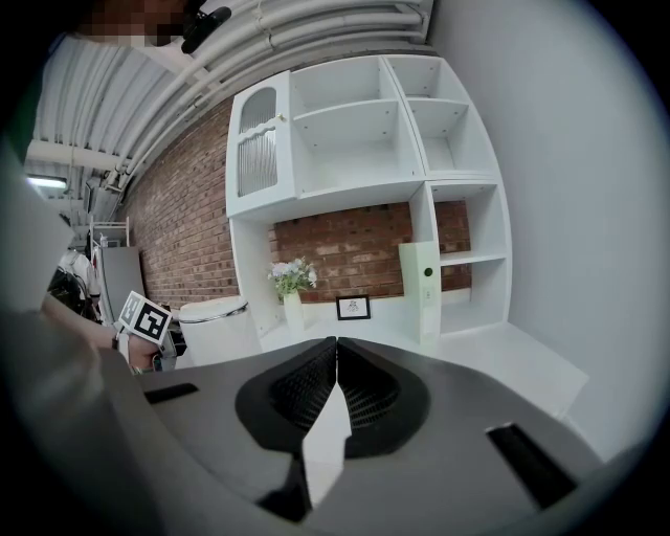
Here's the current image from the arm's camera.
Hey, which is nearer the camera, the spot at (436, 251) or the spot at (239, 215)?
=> the spot at (436, 251)
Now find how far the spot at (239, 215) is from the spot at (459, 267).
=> 102.9 cm
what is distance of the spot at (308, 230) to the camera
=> 82.3 cm
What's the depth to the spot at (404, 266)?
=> 60.9 cm
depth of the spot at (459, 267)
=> 69.3 cm
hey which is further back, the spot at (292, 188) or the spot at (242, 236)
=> the spot at (242, 236)
